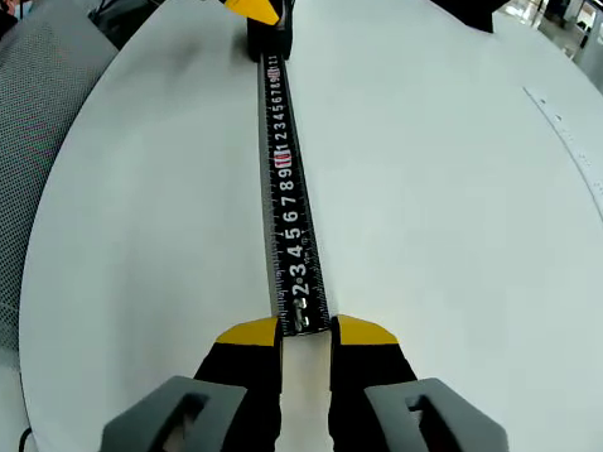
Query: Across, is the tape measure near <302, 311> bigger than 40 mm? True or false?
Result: False
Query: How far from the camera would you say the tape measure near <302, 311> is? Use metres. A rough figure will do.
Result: I'd estimate 0.11 m.
